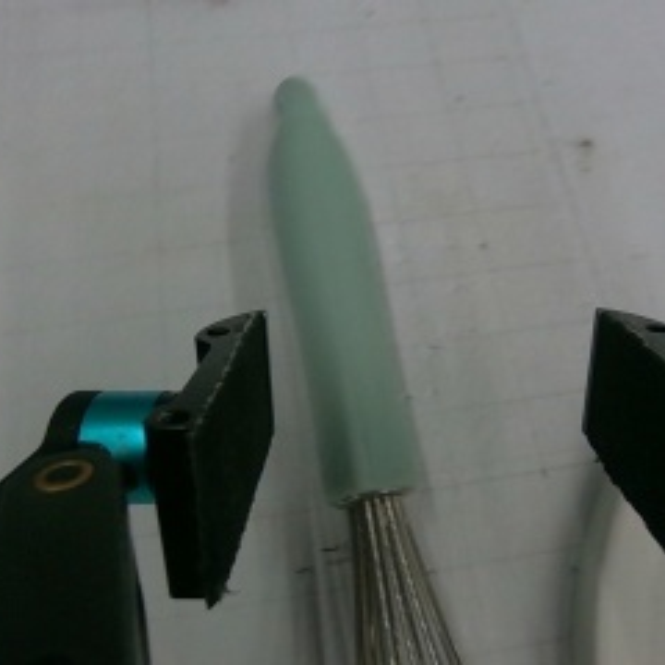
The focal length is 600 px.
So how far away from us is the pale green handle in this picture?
Roughly 0.15 meters.
